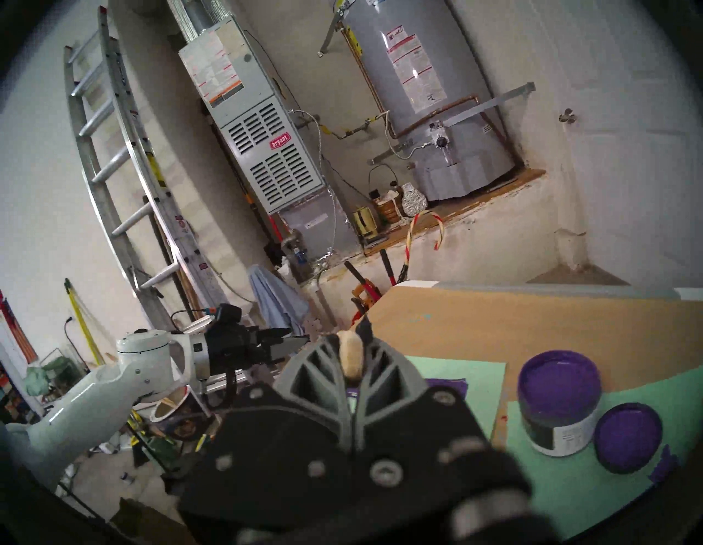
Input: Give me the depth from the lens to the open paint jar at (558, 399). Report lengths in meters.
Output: 0.19
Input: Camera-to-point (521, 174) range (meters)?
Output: 1.49
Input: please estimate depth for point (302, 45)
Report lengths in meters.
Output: 1.73
